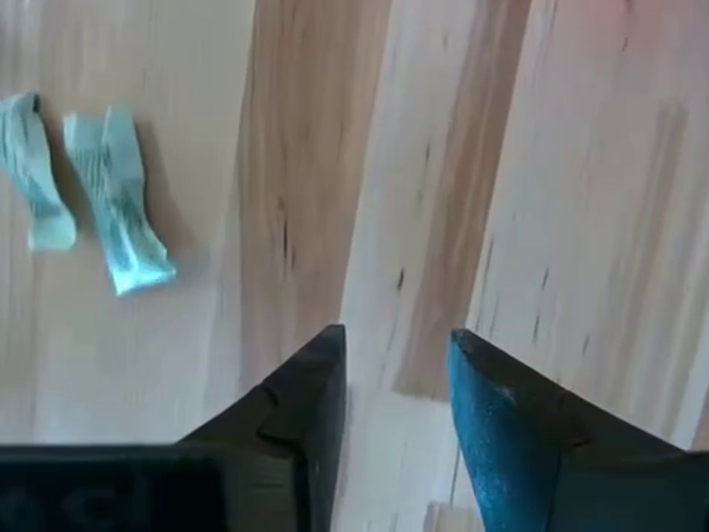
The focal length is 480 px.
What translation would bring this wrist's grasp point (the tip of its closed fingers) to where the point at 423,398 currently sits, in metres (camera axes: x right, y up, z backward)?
(0.014, -0.028, -0.063)

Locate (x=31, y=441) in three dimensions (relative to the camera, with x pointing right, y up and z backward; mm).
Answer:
(-124, -67, -182)

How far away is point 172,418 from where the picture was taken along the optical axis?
0.178 metres

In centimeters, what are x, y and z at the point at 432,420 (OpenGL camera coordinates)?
(2.8, -5.6, -17.3)

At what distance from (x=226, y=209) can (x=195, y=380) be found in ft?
0.210

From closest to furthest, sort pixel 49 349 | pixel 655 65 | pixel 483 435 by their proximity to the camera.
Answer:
pixel 483 435
pixel 655 65
pixel 49 349

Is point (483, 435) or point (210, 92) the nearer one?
point (483, 435)

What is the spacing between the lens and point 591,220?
161 millimetres

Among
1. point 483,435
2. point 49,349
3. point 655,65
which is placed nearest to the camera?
point 483,435

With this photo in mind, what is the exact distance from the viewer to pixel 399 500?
17.7 cm

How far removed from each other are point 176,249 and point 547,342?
0.443 ft

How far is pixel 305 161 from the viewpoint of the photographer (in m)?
0.164

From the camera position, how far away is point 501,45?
156 mm

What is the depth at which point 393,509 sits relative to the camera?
17.8cm

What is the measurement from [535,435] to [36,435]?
0.192 meters

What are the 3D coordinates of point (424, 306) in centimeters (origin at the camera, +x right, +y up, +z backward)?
(2.5, -1.4, -16.8)

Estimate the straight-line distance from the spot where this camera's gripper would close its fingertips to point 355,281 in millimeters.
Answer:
62

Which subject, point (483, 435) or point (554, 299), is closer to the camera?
point (483, 435)

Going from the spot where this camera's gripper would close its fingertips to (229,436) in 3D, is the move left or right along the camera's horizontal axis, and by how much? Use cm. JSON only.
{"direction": "left", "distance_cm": 2.7}

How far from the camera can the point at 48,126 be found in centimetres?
16.8

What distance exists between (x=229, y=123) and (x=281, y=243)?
0.145 feet

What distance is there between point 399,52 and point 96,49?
10.3 centimetres

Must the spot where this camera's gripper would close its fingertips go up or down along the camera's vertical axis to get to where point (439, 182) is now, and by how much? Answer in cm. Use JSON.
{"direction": "up", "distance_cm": 4.8}

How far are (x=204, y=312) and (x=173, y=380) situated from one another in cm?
2.9

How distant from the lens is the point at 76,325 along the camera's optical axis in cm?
17.6

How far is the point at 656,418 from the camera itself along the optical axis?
6.61 inches
